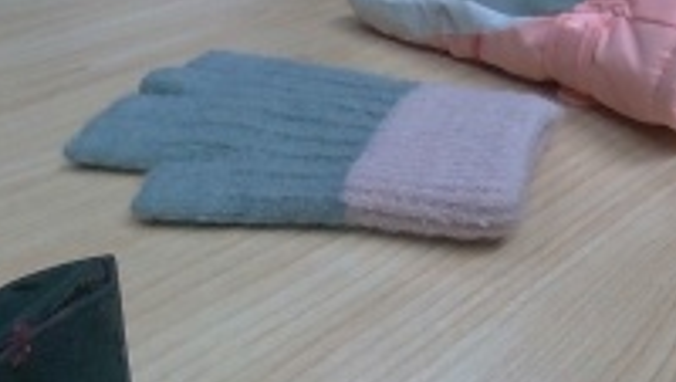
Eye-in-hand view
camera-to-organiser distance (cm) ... No organiser in this image
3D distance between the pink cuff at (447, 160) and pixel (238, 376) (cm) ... 9.3
